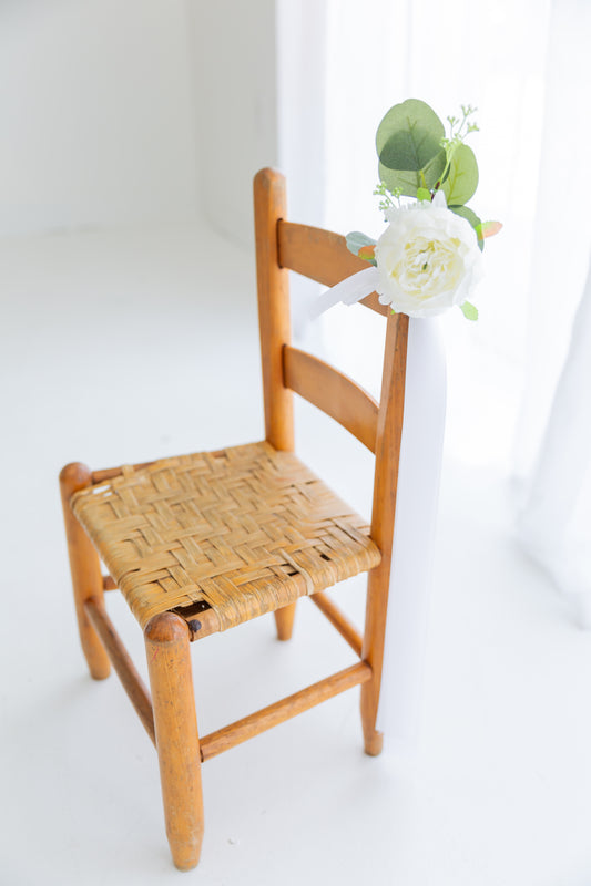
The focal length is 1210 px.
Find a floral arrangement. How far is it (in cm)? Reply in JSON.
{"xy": [425, 214], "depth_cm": 102.3}
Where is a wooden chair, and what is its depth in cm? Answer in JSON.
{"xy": [243, 529], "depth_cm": 124.7}
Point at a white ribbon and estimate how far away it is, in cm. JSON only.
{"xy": [409, 516], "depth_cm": 117.1}
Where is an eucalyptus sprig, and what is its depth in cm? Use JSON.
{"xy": [429, 161], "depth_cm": 106.3}
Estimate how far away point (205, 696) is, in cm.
144.8
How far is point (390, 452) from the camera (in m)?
1.162
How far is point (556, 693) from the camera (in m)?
1.449
